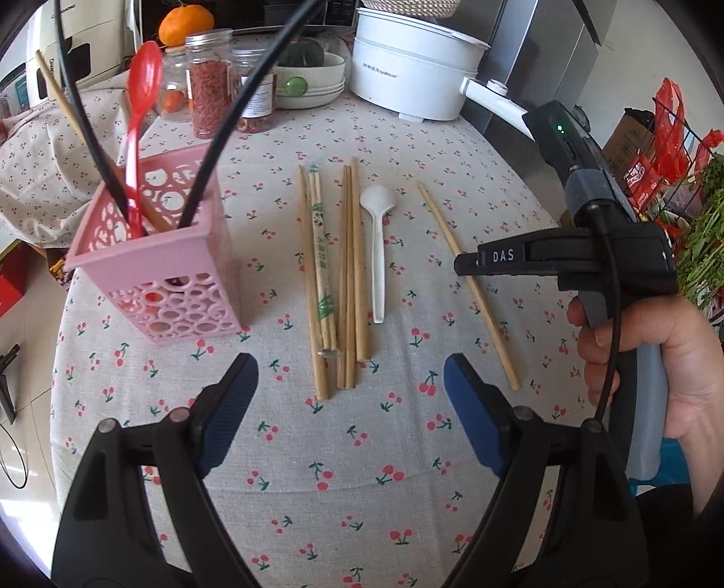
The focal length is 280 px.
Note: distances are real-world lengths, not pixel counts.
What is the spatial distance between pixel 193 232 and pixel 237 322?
0.083 meters

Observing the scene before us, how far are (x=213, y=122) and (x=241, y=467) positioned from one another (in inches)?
14.24

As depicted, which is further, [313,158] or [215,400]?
[313,158]

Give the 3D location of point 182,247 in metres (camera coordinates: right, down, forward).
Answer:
(-0.067, -0.015, 0.097)

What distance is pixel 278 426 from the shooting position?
0.145m

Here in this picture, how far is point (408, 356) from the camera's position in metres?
0.184

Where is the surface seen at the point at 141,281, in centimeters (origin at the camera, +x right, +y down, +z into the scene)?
(-9.7, -0.2, 10.4)

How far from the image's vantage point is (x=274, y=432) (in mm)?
143

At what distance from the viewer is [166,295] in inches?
4.68

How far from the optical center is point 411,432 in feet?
0.505

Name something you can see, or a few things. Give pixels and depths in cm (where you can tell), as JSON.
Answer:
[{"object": "pink perforated holder", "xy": [153, 271], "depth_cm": 10.2}, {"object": "orange", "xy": [185, 22]}, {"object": "white electric pot", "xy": [407, 76], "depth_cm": 32.4}, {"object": "chopsticks", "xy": [343, 281], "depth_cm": 20.4}, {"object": "red spoon", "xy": [142, 91]}]

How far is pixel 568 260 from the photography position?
0.300ft

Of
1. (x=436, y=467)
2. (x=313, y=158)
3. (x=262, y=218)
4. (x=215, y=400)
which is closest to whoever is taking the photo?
(x=215, y=400)

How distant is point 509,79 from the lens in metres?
0.389

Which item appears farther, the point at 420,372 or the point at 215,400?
the point at 420,372

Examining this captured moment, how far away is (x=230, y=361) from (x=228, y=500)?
3.55 inches

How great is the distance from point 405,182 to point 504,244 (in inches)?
7.82

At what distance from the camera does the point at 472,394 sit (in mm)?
84
